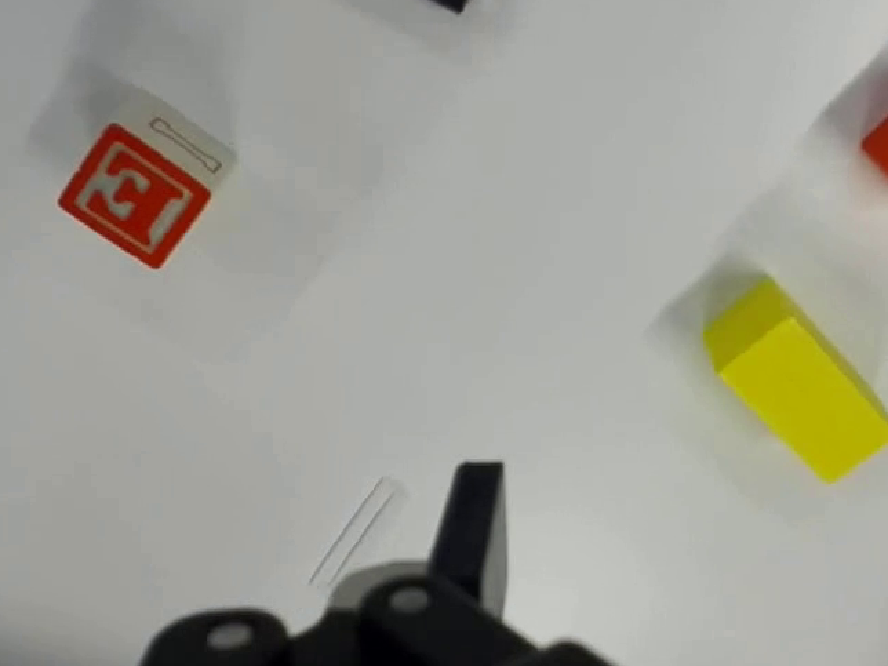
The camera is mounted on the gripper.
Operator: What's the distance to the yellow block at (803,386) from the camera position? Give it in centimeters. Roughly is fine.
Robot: Close to 31 centimeters.
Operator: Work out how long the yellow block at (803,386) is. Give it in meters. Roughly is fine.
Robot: 0.07 meters, roughly.
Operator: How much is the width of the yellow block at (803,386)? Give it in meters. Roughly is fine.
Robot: My estimate is 0.03 meters.
